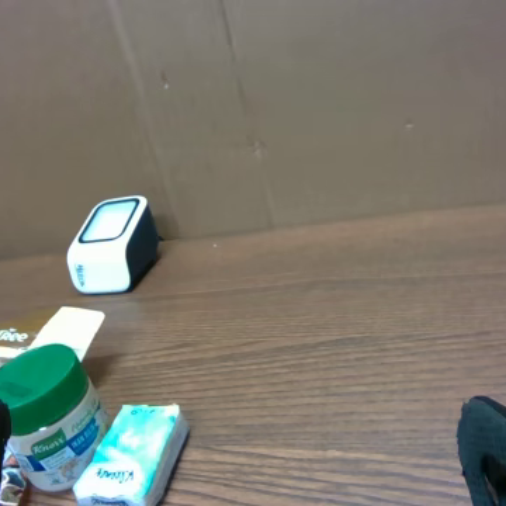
(1) If I crop a thin strip at a time from the right side, which of the green lid or the teal wipes pack stays in the picture longer? Return JSON.
Solution: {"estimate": "the green lid"}
(2) A person stands opposite the camera, facing it. Is 'reach right from the green lid' the right advice for getting the teal wipes pack? Return JSON.
Solution: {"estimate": "no"}
